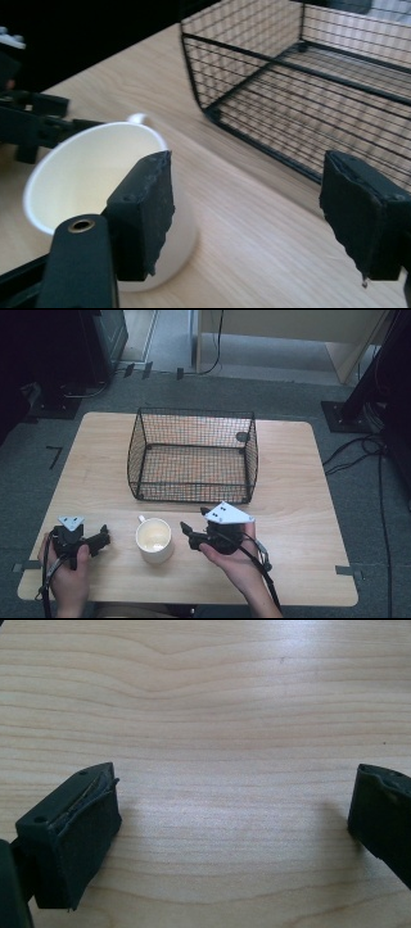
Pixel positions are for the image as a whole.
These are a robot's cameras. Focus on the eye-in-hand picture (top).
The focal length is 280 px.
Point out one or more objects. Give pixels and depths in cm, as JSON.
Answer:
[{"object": "mug", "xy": [90, 186], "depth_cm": 20.4}]

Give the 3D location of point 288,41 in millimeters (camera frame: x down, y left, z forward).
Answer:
(-170, -125, 412)

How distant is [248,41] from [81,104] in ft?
0.853

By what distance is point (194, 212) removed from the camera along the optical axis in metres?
0.237

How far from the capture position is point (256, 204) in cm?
23.2

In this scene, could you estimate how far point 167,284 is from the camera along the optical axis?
202mm

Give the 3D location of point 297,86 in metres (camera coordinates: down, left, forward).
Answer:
(-0.081, -0.110, 0.328)

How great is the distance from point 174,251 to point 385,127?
22.7 centimetres

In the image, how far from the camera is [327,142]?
26.1 cm

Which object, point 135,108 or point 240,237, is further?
point 135,108

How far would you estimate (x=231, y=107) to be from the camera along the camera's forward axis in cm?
31.8

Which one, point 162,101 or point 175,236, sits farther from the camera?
point 162,101

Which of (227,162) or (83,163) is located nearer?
(83,163)

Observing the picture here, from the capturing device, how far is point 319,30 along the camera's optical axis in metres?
0.409

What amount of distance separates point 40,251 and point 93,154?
0.351 feet

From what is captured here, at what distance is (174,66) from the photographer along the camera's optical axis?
409 mm

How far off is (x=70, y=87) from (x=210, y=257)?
0.333m

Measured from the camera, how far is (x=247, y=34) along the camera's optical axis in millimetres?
448
